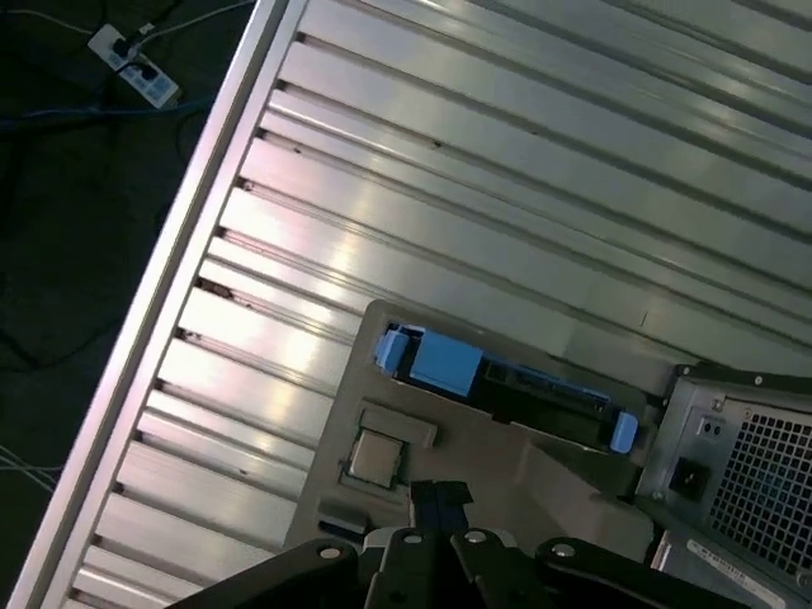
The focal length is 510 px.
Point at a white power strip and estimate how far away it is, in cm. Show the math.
Pixel: (159, 89)
Edge pixels: (96, 33), (173, 102)
Size in pixels = √((173 − 96)² + (102 − 33)²) = 103 px
True size ≈ 24.3 cm
Distance from the camera = focal length × true size / size in pixels = 510 × 24.3 / 103 = 120.3 cm
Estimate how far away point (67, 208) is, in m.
1.187
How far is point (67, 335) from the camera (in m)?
1.183
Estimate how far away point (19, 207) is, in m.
1.178
